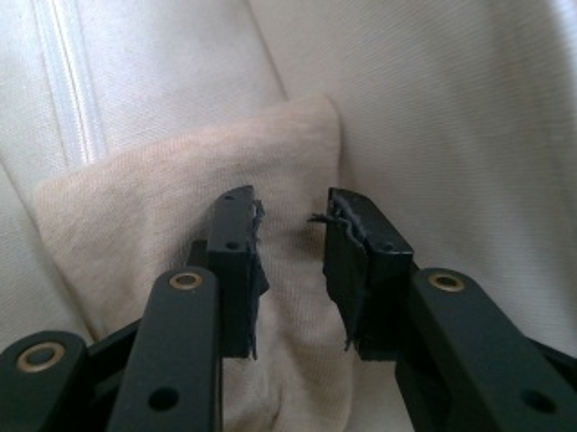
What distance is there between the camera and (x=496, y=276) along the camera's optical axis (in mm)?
79

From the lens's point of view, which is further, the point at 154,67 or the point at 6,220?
the point at 154,67

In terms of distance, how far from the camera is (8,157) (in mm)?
112

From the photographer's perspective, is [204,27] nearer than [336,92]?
No

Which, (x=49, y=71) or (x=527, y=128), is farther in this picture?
(x=49, y=71)

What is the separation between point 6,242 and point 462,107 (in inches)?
4.43

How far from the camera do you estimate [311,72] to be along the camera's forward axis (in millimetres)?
118

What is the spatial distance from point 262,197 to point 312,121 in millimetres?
26

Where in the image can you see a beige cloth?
(141, 216)

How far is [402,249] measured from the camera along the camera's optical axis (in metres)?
0.076

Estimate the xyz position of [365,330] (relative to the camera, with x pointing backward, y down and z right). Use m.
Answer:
(-0.081, 0.023, 0.015)

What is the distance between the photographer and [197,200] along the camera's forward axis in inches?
3.91

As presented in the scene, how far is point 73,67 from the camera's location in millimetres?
118

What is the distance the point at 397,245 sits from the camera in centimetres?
7.7

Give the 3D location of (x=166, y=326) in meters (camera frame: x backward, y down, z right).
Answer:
(-0.059, 0.017, -0.019)

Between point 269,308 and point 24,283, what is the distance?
6.7 centimetres

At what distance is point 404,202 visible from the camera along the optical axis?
91mm

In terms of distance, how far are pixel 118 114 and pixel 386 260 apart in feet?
0.319
